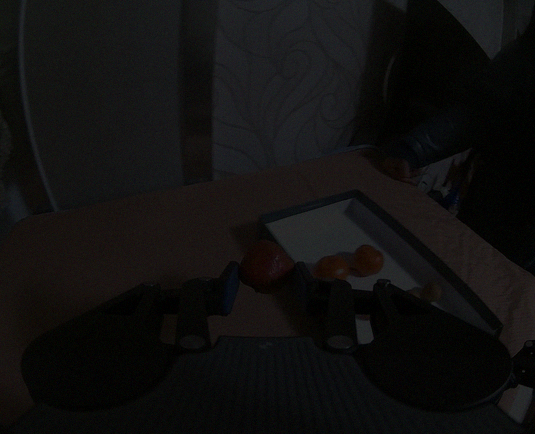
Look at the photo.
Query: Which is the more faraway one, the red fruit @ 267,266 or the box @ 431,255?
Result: the box
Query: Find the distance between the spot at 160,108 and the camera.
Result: 36.5 cm
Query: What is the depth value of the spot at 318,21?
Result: 42.3 cm
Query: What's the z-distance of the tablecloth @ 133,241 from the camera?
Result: 29.7 cm
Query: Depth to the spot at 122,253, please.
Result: 27.7 cm
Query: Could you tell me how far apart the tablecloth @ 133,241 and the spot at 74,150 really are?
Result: 21.5 cm
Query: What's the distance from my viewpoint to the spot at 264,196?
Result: 40.5 cm
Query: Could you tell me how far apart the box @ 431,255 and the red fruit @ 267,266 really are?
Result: 25.4 cm
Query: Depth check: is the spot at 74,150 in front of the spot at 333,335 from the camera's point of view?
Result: no
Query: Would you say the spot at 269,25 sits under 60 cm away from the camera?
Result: yes
